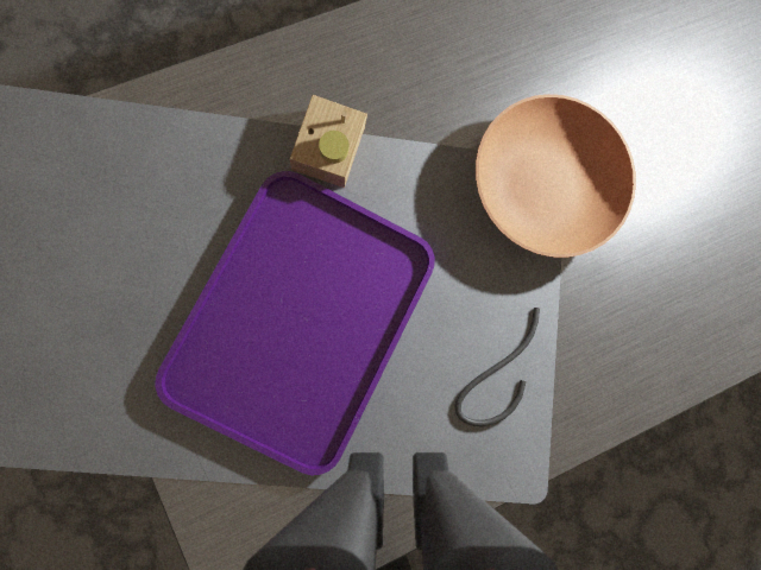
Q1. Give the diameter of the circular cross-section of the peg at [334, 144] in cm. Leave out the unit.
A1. 3

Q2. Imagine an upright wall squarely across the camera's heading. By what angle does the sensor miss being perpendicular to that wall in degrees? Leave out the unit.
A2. 8

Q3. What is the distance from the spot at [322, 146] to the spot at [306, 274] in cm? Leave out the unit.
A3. 12

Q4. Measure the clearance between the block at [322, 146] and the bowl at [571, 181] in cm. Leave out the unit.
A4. 11

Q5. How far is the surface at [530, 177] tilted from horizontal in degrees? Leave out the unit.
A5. 0

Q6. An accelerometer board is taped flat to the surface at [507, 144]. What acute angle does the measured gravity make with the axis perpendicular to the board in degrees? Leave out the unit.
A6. 32

